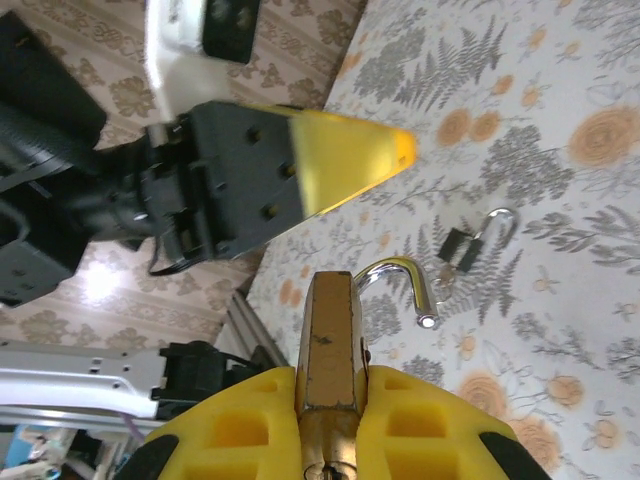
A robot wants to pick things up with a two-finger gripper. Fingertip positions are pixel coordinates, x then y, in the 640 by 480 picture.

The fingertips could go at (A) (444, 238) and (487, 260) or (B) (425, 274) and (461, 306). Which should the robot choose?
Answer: A

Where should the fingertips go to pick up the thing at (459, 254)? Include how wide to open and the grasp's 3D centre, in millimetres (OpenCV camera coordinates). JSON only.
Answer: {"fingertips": [[453, 210], [475, 297]], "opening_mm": 85, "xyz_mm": [114, 9, 316]}

